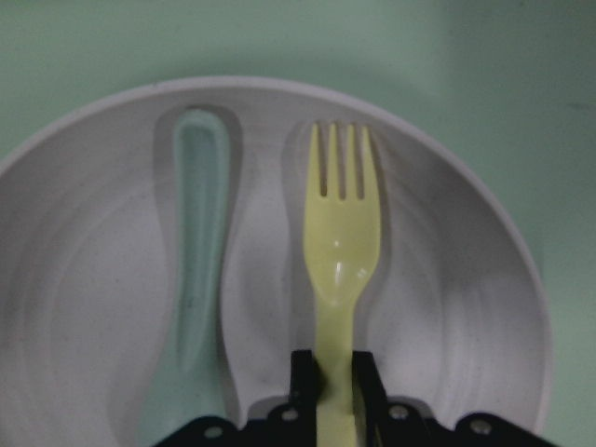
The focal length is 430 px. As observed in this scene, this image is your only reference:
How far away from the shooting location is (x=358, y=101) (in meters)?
0.121

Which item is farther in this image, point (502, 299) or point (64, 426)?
point (64, 426)

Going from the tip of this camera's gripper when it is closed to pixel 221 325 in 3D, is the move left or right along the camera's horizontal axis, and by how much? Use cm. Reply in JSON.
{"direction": "left", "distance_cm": 4.0}

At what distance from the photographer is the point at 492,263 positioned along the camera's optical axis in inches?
5.31

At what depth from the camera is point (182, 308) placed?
149 mm

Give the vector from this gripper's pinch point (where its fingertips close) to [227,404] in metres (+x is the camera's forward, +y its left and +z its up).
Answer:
(0.002, 0.039, -0.010)

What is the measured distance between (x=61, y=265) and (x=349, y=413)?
113 mm

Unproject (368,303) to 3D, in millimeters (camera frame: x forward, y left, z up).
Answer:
(155, -25, -28)

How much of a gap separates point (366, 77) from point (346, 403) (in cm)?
11.3

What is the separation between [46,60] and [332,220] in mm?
104

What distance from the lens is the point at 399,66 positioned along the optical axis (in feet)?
0.459

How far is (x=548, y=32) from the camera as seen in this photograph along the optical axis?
5.47 inches

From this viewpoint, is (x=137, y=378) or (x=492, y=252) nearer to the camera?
(x=492, y=252)

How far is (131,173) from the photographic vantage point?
138 mm

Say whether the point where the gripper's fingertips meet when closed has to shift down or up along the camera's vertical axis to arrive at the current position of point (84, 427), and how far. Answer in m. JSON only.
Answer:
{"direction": "down", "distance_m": 0.019}

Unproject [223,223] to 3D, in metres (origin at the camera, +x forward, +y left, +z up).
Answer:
(0.141, 0.025, 0.001)

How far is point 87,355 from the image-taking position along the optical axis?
0.513 feet

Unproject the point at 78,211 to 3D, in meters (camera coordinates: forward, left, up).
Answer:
(0.140, 0.072, 0.004)

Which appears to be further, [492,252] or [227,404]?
[227,404]

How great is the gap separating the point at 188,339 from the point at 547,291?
13.2 cm

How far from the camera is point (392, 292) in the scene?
0.155 meters

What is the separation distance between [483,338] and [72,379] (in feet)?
0.488

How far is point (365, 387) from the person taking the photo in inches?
5.12

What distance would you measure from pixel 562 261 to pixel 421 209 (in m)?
0.062

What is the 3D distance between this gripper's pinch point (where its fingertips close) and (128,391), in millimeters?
76
